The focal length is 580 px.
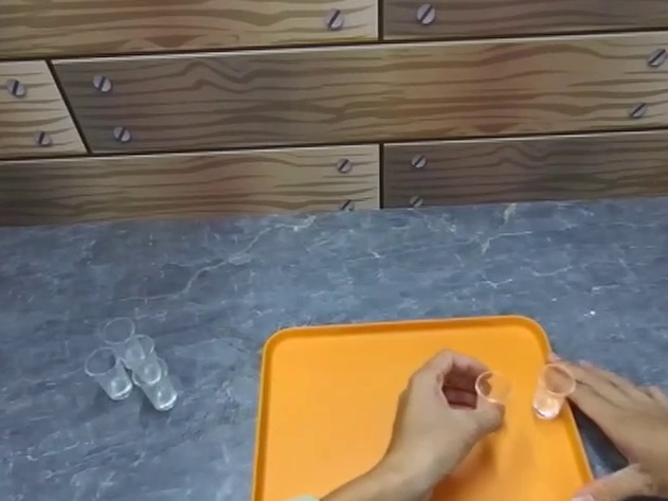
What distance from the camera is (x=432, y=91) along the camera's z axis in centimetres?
65.5

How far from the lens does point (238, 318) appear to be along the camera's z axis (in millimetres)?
665

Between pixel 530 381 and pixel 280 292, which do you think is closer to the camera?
pixel 530 381

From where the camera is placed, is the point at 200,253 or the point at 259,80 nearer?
the point at 259,80

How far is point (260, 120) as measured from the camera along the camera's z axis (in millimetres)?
687

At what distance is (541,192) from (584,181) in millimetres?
54

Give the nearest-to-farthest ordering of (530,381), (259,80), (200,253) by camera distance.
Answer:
(530,381) < (259,80) < (200,253)

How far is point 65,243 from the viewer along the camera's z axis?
774 millimetres

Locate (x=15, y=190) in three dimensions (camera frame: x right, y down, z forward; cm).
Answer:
(-40.8, -7.6, 75.9)

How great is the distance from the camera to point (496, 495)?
50.2 centimetres

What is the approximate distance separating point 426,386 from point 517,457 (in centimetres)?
12.7

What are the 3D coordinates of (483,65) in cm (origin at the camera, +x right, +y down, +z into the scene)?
(16.4, -20.3, 63.1)

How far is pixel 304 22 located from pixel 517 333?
0.395 meters

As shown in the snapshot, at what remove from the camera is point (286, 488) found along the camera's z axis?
0.519 m

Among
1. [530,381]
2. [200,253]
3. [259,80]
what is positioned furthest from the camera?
[200,253]

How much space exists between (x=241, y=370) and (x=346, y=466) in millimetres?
156

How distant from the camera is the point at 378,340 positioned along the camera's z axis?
2.027 feet

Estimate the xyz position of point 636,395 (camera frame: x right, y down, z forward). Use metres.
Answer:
(0.283, 0.136, 0.522)

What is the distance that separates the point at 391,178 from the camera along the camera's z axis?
0.742 meters

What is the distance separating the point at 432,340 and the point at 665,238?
346mm

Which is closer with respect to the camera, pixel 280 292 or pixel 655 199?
pixel 280 292

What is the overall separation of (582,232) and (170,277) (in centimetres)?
52.3

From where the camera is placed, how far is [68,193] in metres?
0.760
